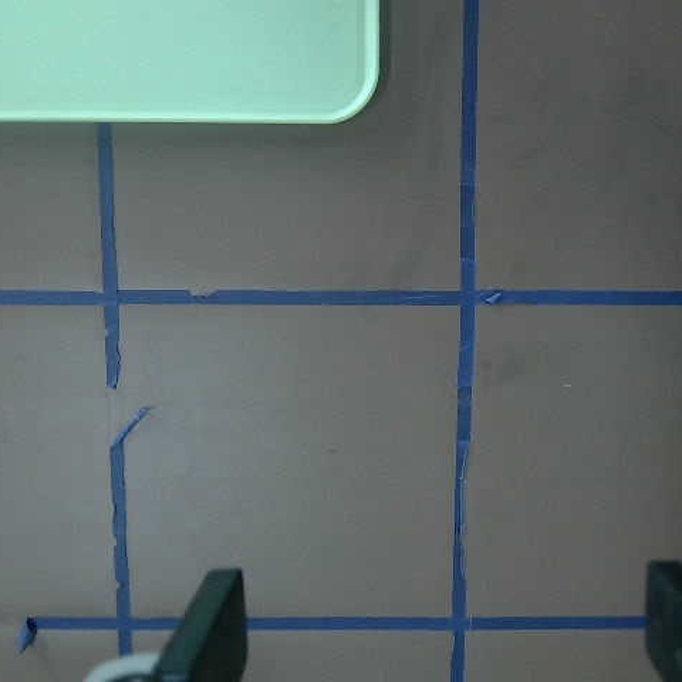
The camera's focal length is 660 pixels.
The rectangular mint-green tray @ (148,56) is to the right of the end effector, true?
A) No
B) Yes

A

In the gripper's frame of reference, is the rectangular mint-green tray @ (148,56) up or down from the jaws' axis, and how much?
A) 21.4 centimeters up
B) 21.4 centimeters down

A

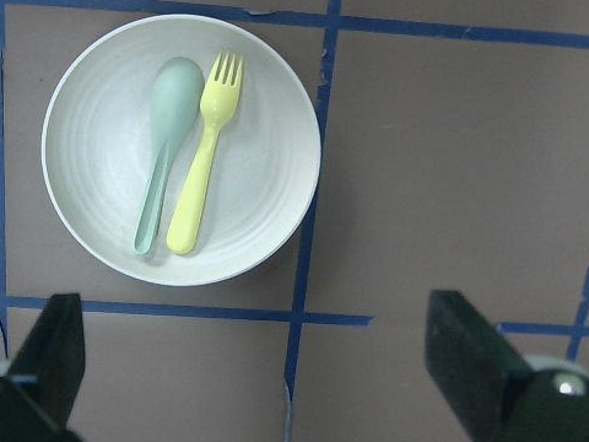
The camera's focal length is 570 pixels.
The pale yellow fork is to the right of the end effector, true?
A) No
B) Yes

A

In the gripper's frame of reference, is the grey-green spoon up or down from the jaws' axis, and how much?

0.5 centimeters up

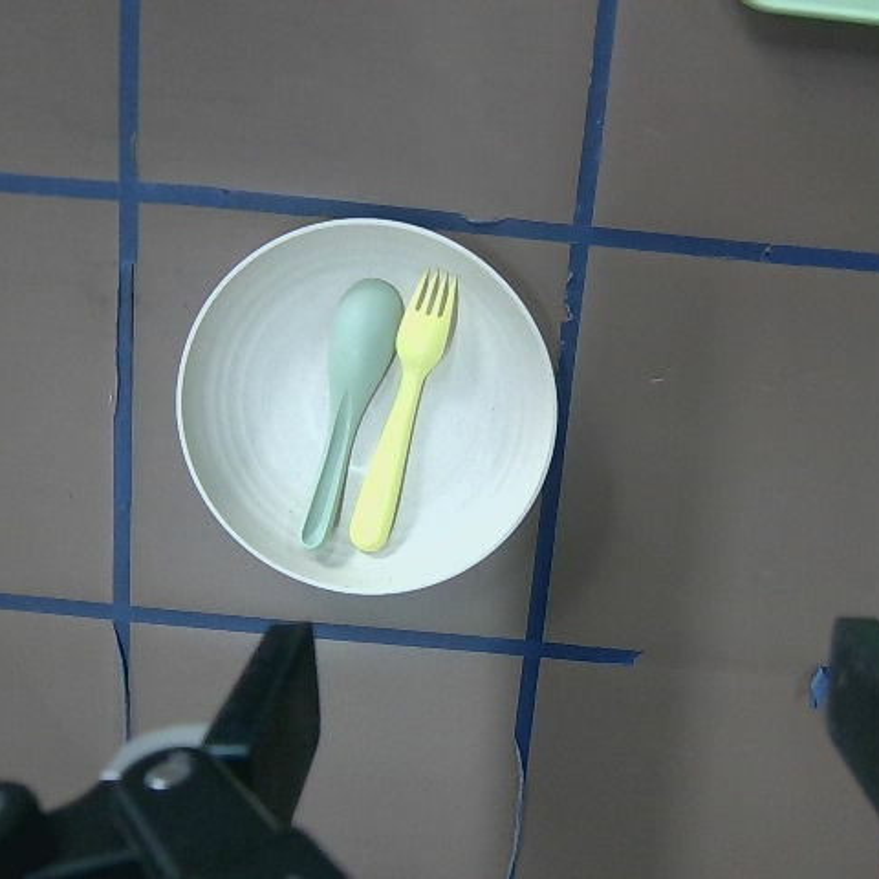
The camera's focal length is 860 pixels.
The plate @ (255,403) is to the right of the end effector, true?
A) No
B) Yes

A

